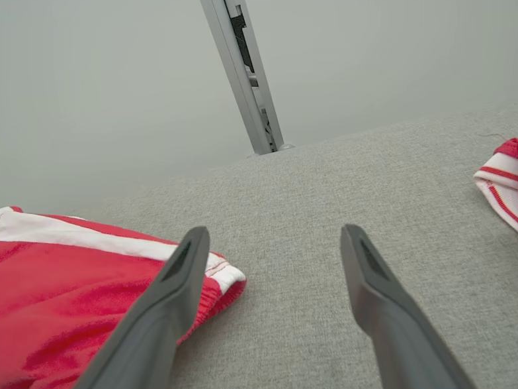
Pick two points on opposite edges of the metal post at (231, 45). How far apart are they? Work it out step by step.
Physical span ~ 6.8 cm
Endpoints: (218, 50), (254, 37)
Span in pixels = sqrt((254 - 218)**2 + (50 - 37)**2) = 38 px
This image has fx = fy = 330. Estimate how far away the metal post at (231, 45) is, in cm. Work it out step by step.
Distance from the camera = focal length * physical span / span in pixels = 330 * 6.8 / 38 = 59.1 cm
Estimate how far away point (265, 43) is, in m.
0.578
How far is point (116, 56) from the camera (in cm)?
58.4
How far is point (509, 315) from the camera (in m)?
0.151
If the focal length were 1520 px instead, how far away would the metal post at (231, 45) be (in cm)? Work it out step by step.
Distance from the camera = focal length * physical span / span in pixels = 1520 * 6.8 / 38 = 272.0 cm
